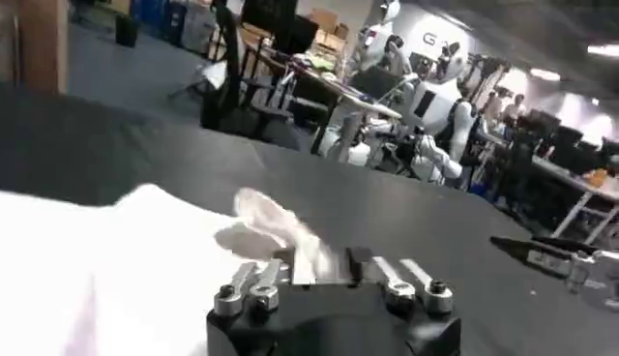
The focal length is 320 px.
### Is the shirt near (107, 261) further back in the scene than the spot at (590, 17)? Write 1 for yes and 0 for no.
0

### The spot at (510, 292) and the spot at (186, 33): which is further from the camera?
Looks like the spot at (186, 33).

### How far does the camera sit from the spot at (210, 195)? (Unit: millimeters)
368 mm.

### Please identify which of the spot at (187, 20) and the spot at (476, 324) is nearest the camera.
Going with the spot at (476, 324).

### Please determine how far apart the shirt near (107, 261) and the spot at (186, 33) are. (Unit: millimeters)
Close to 5994 mm.

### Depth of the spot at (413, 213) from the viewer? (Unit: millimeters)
The spot at (413, 213) sits about 536 mm away.

